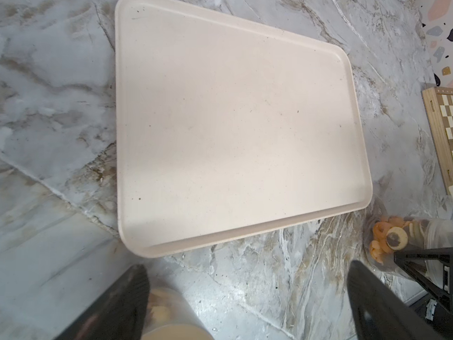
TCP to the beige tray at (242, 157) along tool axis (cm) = 19.7
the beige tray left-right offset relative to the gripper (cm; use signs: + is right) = -0.8
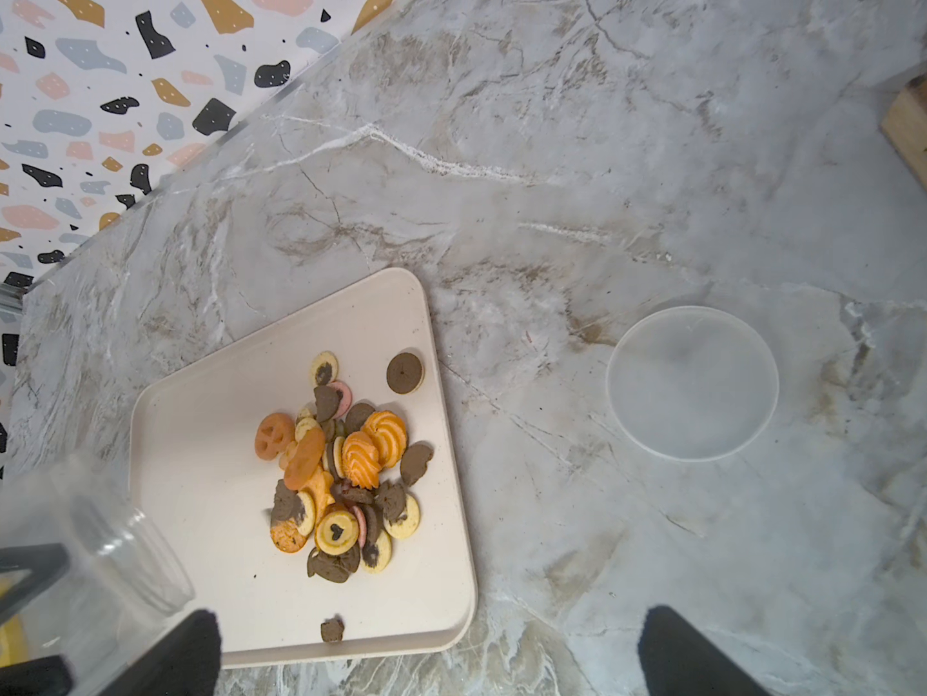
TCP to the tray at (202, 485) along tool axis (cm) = 27.8
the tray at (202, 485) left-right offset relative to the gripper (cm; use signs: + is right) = -23.0
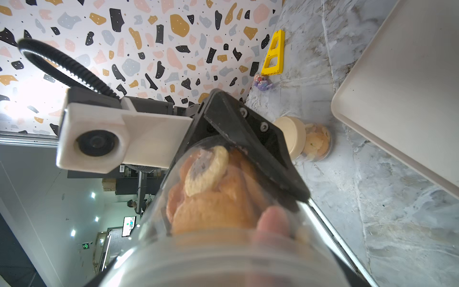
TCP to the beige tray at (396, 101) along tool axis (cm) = 19.3
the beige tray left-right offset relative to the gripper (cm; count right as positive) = 26.5
